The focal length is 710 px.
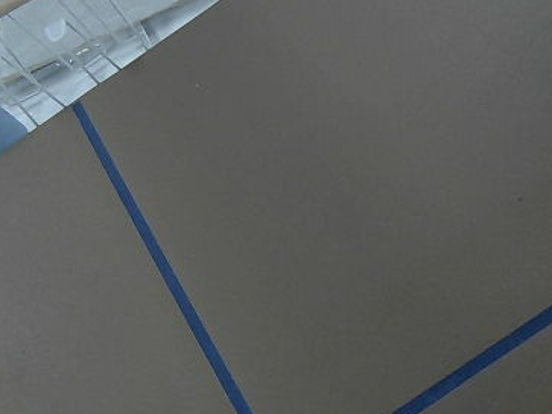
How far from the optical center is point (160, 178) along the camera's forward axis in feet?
2.02

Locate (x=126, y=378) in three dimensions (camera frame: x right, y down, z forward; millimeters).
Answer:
(-118, 136, 561)

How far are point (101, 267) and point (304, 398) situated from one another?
20.9 centimetres

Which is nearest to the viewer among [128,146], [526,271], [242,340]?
[526,271]

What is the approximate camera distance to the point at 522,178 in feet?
1.75

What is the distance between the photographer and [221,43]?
651mm

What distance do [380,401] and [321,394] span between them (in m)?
0.04

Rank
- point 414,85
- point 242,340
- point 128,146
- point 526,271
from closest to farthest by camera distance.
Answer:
point 526,271 → point 242,340 → point 414,85 → point 128,146

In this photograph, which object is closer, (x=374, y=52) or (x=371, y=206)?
(x=371, y=206)

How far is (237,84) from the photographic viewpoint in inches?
24.82

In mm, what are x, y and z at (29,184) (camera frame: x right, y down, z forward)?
(-227, -20, 651)

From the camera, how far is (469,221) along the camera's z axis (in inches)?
21.02

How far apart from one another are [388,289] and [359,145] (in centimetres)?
12.3

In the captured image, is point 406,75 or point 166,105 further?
point 166,105

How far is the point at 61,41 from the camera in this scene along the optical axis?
81.2cm

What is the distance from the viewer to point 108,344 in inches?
22.66

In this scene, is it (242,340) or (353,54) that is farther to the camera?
(353,54)

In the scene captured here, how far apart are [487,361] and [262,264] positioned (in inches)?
7.25

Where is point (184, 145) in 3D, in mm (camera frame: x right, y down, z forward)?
(-80, -54, 623)

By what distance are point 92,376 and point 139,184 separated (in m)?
0.17

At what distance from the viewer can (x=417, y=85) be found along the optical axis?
584 millimetres

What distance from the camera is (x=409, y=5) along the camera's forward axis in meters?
0.61

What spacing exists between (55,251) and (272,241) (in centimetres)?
19.7
